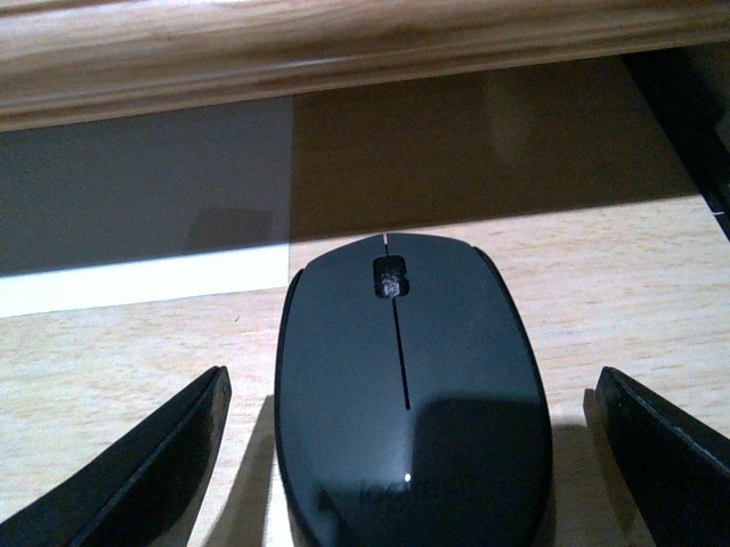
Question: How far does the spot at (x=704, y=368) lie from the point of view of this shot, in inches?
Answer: About 4.5 inches.

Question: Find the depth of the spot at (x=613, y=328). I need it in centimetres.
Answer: About 12.5 centimetres.

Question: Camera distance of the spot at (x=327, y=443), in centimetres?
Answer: About 8.7 centimetres.

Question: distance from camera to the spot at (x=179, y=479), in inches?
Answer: About 3.1 inches.

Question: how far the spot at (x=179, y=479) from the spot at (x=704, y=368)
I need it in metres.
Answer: About 0.126 metres.

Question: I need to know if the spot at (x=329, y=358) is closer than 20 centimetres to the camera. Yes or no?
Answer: Yes.

